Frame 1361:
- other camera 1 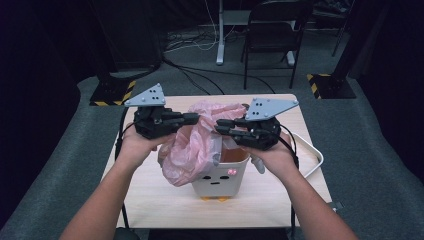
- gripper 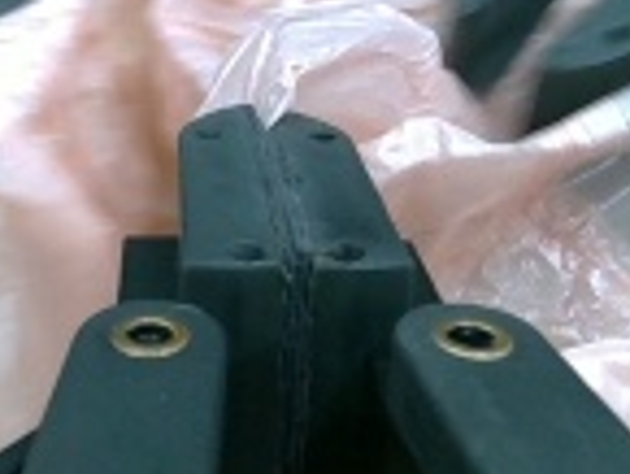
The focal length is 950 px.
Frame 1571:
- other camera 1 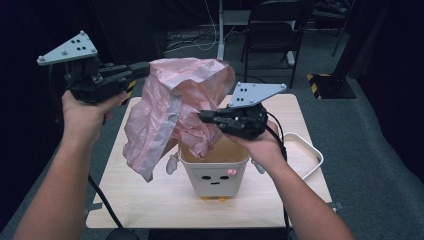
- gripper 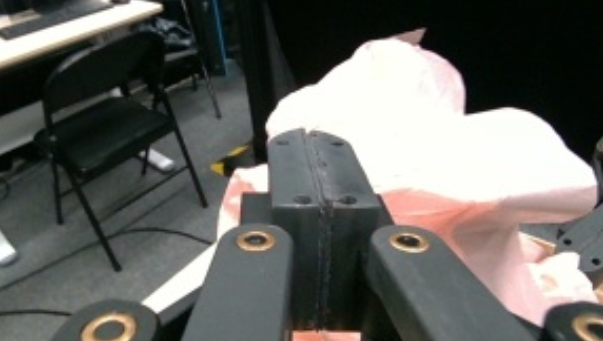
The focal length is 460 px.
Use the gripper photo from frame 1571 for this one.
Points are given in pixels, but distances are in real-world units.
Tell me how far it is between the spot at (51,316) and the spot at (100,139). 23.6 inches.
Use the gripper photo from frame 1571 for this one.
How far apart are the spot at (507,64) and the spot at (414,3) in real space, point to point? 12.3 inches.
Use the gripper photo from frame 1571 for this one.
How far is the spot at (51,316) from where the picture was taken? 57.2 inches.
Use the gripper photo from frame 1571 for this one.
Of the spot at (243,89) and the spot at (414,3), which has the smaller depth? The spot at (414,3).
